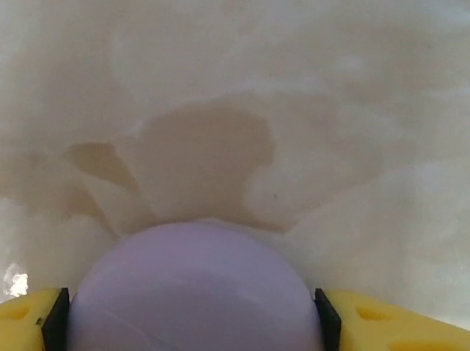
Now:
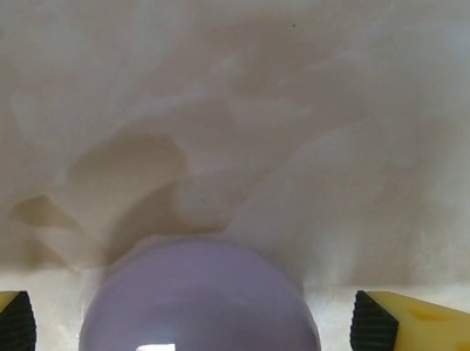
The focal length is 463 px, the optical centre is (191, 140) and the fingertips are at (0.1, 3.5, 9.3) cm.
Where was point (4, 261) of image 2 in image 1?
[40, 202]
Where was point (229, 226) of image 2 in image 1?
[292, 229]
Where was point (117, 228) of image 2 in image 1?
[176, 200]
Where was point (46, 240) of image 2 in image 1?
[94, 192]
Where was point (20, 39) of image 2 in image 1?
out of view
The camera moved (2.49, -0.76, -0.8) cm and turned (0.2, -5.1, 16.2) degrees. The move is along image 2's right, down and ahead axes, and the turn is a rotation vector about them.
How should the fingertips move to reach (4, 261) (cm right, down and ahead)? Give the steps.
Same point in image 1: (40, 202)
Lens distortion: small
Corrected for the turn = (40, 202) rotated by (-0.2, 5.1, -16.2) degrees = (107, 235)
Disparity in x = 107 − 4 = 103 px
Pixels from centre = 107 − 191 = -84 px
Depth = (focal length × move right − pixels from centre × move ahead) ÷ disparity = (463 × 2.49 − (-84) × (-0.8)) ÷ 103 = (1152.87 − 67.2) ÷ 103 = 1085.67 ÷ 103 = 10.5 cm
Right of the camera = (x − centre x) × depth ÷ focal length = (4 − 191) × 10.5 ÷ 463 = -4.2 cm
Down from the camera = (y − centre y) × depth ÷ focal length = (261 − 140) × 10.5 ÷ 463 = 2.7 cm
From the fingertips = (right, down, depth) − fingertips = (-4.2, 2.7, 10.5) − (0.1, 3.5, 9.3) = (-4.3, -0.8, 1.2) cm
Between the fingers? maybe
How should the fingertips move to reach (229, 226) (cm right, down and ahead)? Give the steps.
Same point in image 1: (292, 229)
Lens distortion: small
Corrected for the turn = (292, 229) rotated by (-0.2, 5.1, -16.2) degrees = (358, 195)
Disparity in x = 358 − 229 = 129 px
Pixels from centre = 358 − 191 = 167 px
Depth = (focal length × move right − pixels from centre × move ahead) ÷ disparity = (463 × 2.49 − 167 × (-0.8)) ÷ 129 = (1152.87 − (-133.6)) ÷ 129 = 1286.47 ÷ 129 = 10.0 cm
Right of the camera = (x − centre x) × depth ÷ focal length = (229 − 191) × 10.0 ÷ 463 = 0.8 cm
Down from the camera = (y − centre y) × depth ÷ focal length = (226 − 140) × 10.0 ÷ 463 = 1.9 cm
From the fingertips = (right, down, depth) − fingertips = (0.8, 1.9, 10.0) − (0.1, 3.5, 9.3) = (0.7, -1.6, 0.7) cm
Between the fingers? maybe
